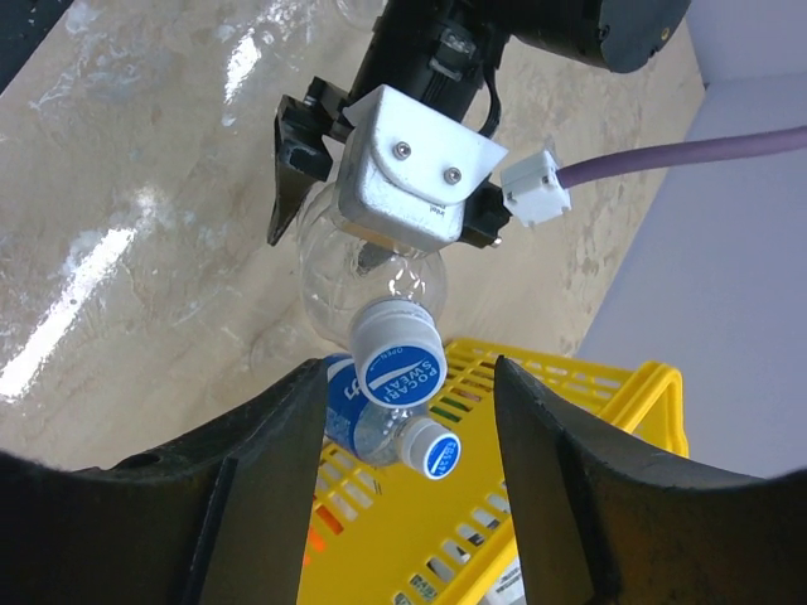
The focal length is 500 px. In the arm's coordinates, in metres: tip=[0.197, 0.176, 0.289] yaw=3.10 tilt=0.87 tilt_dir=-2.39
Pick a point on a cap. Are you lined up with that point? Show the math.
Cap: pixel (396, 345)
Where the gripper would land if lowered vertically: (382, 356)
Offset right in the picture ~ 0.004 m
Offset up in the picture ~ 0.004 m
Picture right, in the arm's axes = (cos(yaw), sin(yaw)) = (cos(3.10), sin(3.10)) = (-0.999, 0.042)
Picture up, in the arm's axes = (-sin(yaw), cos(yaw)) = (-0.042, -0.999)
Move = offset right * picture right + offset up * picture up = 0.004 * (-0.999, 0.042) + 0.004 * (-0.042, -0.999) = (-0.004, -0.004) m
New position = tip + move = (0.197, 0.176) + (-0.004, -0.004) = (0.193, 0.172) m
Length of the move = sqrt((-0.004)**2 + (-0.004)**2) = 0.006 m
Lined up (within 0.02 m)? 0.006 < 0.02, so yes
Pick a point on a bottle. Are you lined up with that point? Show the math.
Bottle: pixel (373, 299)
Where the gripper would land if lowered vertically: (382, 356)
Offset right in the picture ~ 0.017 m
Offset up in the picture ~ 0.011 m
Picture right, in the arm's axes = (cos(yaw), sin(yaw)) = (cos(3.10), sin(3.10)) = (-0.999, 0.042)
Picture up, in the arm's axes = (-sin(yaw), cos(yaw)) = (-0.042, -0.999)
Move = offset right * picture right + offset up * picture up = 0.017 * (-0.999, 0.042) + 0.011 * (-0.042, -0.999) = (-0.017, -0.010) m
New position = tip + move = (0.197, 0.176) + (-0.017, -0.010) = (0.180, 0.166) m
Length of the move = sqrt((-0.017)**2 + (-0.010)**2) = 0.01972 m
Lined up (within 0.02 m)? 0.01972 < 0.02, so yes
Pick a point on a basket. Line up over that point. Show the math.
Basket: pixel (399, 538)
Where the gripper would land if lowered vertically: (382, 356)
Offset right in the picture ~ 0.094 m
Offset up in the picture ~ -0.203 m
Picture right, in the arm's axes = (cos(yaw), sin(yaw)) = (cos(3.10), sin(3.10)) = (-0.999, 0.042)
Picture up, in the arm's axes = (-sin(yaw), cos(yaw)) = (-0.042, -0.999)
Move = offset right * picture right + offset up * picture up = 0.094 * (-0.999, 0.042) + (-0.203) * (-0.042, -0.999) = (-0.085, 0.207) m
New position = tip + move = (0.197, 0.176) + (-0.085, 0.207) = (0.112, 0.383) m
Length of the move = sqrt((-0.085)**2 + 0.207**2) = 0.224 m
Lined up already (within 0.02 m)? 0.224 >= 0.02, so no
